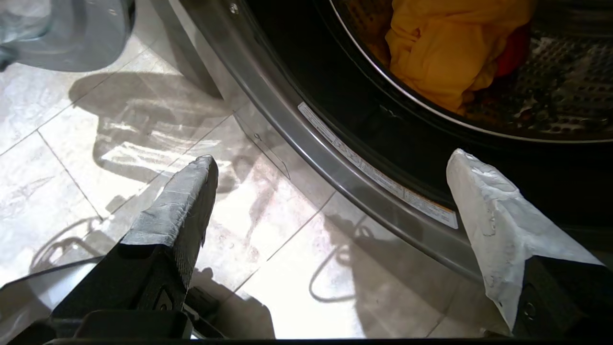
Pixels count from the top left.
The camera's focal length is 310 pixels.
Prompt: The point at (416, 33) and the point at (200, 285): which is further from the camera?
A: the point at (416, 33)
B: the point at (200, 285)
Response: B

Prompt: what is distance of the point at (221, 57) to the camera
A: 15.7 inches
B: 7.7 inches
Response: A

Prompt: How far is the point at (452, 317) from me, looking through this camera?
A: 51.7 inches
B: 23.5 inches
C: 10.7 inches
Response: B

Prompt: Let me check the distance from the point at (349, 132) to the point at (216, 222).
A: 17.2 inches
B: 40.6 inches
C: 26.4 inches
D: 62.4 inches
Response: A

Prompt: Farther one, the point at (352, 186) or the point at (216, 222)?
A: the point at (352, 186)
B: the point at (216, 222)
Response: B

Prompt: Tell me the distance from the camera to the point at (349, 132).
A: 15.1 inches
B: 33.1 inches
Response: A

Prompt: The point at (221, 57) from the point at (452, 317), distance?
A: 15.8 inches
B: 24.3 inches
Response: B

